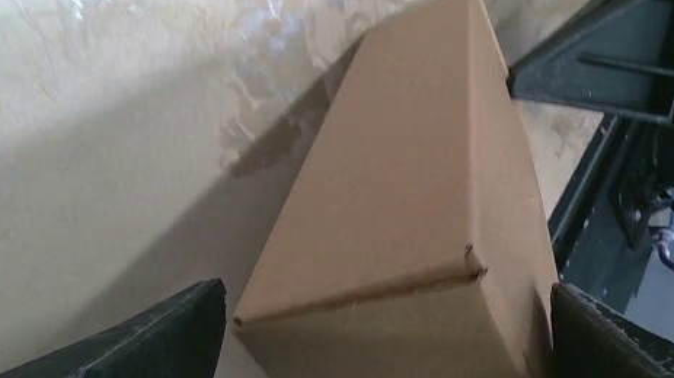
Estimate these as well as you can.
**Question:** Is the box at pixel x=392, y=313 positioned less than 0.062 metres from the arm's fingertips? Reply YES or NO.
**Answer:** YES

